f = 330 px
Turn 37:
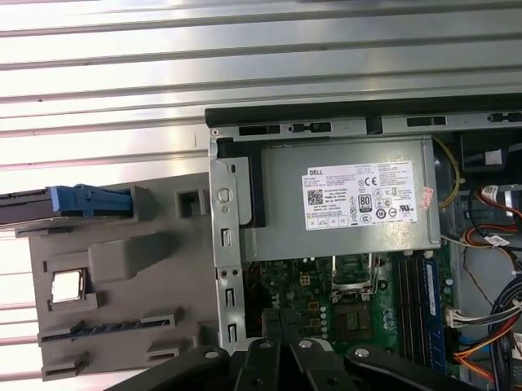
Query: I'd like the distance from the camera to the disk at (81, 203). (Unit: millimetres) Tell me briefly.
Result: Close to 231 millimetres.
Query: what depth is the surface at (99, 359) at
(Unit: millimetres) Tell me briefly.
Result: Estimated at 360 millimetres.
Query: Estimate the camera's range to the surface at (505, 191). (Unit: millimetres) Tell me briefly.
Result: Roughly 302 millimetres.
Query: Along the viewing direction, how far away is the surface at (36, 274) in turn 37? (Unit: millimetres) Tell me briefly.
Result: Roughly 362 millimetres from the viewpoint.
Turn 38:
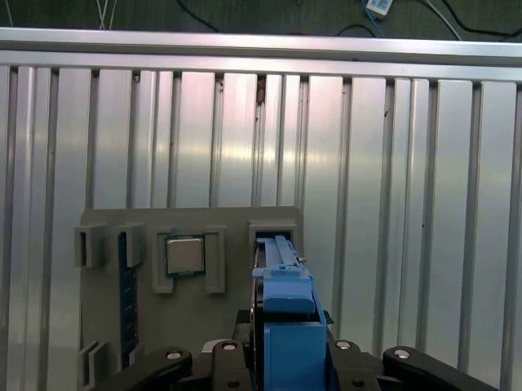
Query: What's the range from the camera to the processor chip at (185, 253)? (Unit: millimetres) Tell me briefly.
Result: The depth is 287 millimetres.
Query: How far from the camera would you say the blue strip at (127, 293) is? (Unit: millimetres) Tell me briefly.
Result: I'd estimate 280 millimetres.
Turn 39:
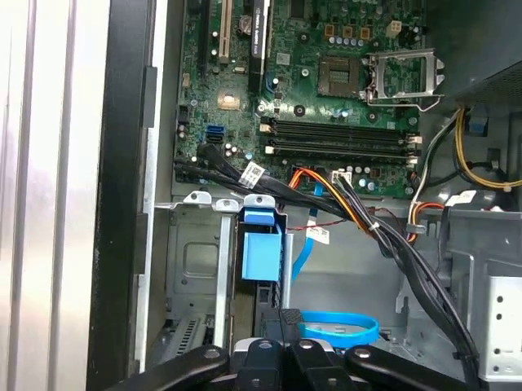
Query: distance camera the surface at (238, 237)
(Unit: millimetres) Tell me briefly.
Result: It's 184 millimetres away.
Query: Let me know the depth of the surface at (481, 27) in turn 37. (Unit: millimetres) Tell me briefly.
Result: Around 398 millimetres.
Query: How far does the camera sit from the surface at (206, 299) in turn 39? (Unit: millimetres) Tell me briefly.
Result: Roughly 330 millimetres from the viewpoint.
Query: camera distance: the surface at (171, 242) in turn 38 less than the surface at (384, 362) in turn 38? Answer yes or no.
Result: no
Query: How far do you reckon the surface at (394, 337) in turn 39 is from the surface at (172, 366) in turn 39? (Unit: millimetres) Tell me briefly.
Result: I get 309 millimetres.
